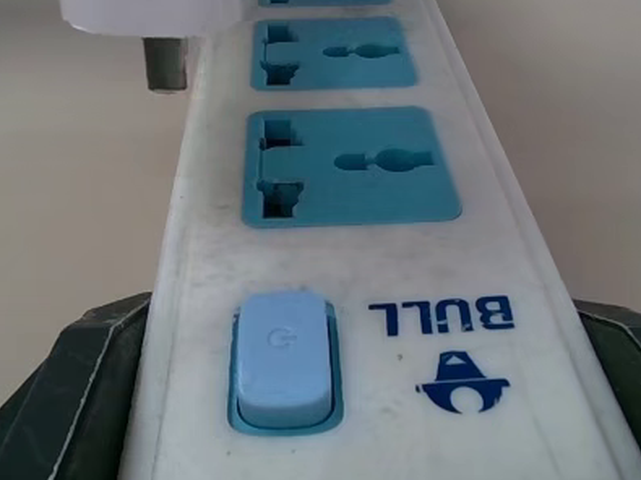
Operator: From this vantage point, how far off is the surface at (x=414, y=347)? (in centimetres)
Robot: 7.5
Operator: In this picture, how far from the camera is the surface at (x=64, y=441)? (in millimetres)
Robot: 59
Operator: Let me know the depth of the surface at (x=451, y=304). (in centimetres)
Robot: 7.9
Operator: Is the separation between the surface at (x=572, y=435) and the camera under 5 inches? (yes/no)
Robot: yes
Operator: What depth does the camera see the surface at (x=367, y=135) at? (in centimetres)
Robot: 10.8
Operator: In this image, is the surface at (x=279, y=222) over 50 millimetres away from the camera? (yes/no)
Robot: yes
